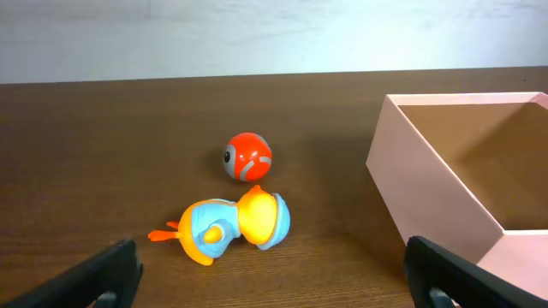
Suppose the image is a map with north at the top. Is the red ball north of the orange-and-blue duck toy? yes
Taking the orange-and-blue duck toy as zero, is the gripper's sideways error toward the camera's right or left? right
If this image were rotated 180 degrees, which side of the orange-and-blue duck toy would the gripper be on, left or right? left
